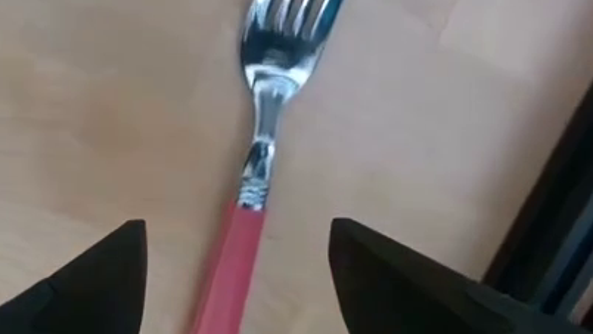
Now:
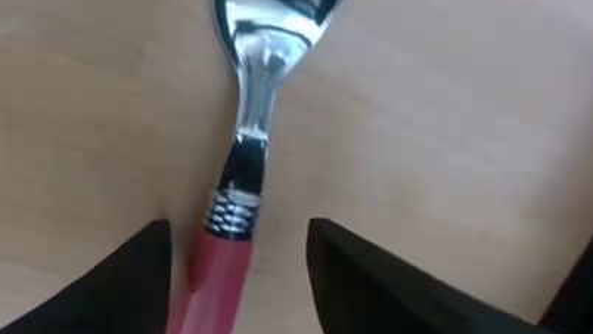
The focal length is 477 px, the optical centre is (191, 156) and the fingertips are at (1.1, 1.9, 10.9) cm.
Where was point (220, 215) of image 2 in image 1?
[242, 193]
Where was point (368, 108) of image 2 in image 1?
[343, 124]
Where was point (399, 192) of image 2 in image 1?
[369, 181]
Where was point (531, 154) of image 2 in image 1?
[466, 154]
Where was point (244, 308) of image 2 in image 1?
[258, 265]
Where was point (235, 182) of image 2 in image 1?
[251, 171]
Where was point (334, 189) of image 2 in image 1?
[325, 180]
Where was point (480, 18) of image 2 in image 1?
[418, 62]
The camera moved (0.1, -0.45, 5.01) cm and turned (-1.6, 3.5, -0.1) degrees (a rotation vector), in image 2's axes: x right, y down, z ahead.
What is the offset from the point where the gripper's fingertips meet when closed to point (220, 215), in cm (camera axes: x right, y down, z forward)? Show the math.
In image 1: (242, 193)
Lens distortion: small
With the camera's turn undone = (242, 193) rotated by (1.6, -3.5, 0.1) degrees = (213, 180)
Shift in y = 180 - 215 = -35 px
Pixels from centre = 180 - 156 = 24 px
Depth = (focal length × move down - pixels from centre × move ahead) / shift = (477 × (-0.45) - 24 × 5.01) / (-35) = (-214.65 - 120.24) / (-35) = -334.89 / (-35) = 9.6 cm
Right of the camera = (x - centre x) × depth / focal length = (220 - 191) × 9.6 / 477 = 0.6 cm
Down from the camera = (y - centre y) × depth / focal length = (215 - 156) × 9.6 / 477 = 1.2 cm
Offset = (right, down, depth) - fingertips = (0.6, 1.2, 9.6) - (1.1, 1.9, 10.9) = (-0.5, -0.7, -1.3) cm
Between the fingers? maybe
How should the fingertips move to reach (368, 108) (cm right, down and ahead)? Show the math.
In image 1: (343, 124)
Lens distortion: small
With the camera's turn undone = (343, 124) rotated by (1.6, -3.5, 0.1) degrees = (312, 111)
Shift in x = 312 - 368 = -56 px
Pixels from centre = 312 - 191 = 121 px
Depth = (focal length × move right - pixels from centre × move ahead) / shift = (477 × 0.1 - 121 × 5.01) / (-56) = (47.7 - 606.21) / (-56) = -558.51 / (-56) = 10.0 cm
Right of the camera = (x - centre x) × depth / focal length = (368 - 191) × 10.0 / 477 = 3.7 cm
Down from the camera = (y - centre y) × depth / focal length = (108 - 156) × 10.0 / 477 = -1.0 cm
Offset = (right, down, depth) - fingertips = (3.7, -1.0, 10.0) - (1.1, 1.9, 10.9) = (2.6, -2.9, -0.9) cm
Between the fingers? no
